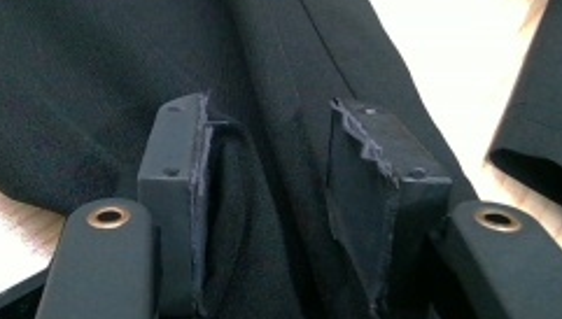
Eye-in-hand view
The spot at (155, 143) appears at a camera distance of 8 centimetres.
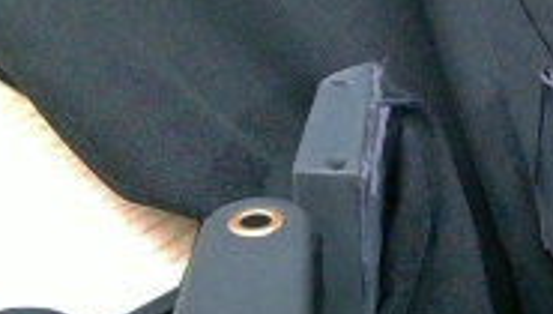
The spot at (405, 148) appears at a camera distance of 11 centimetres.
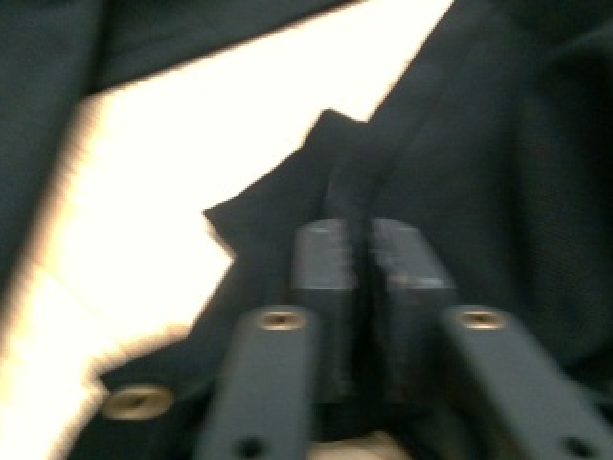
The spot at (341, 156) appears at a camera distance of 14 centimetres.
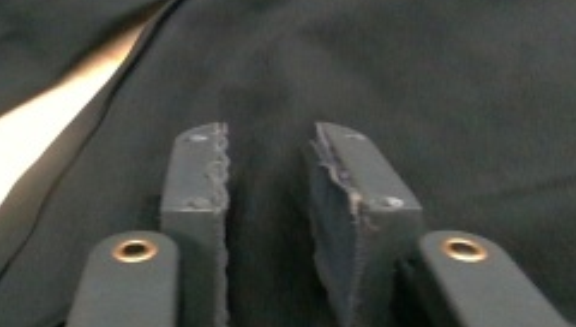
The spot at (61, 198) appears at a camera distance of 11 centimetres.
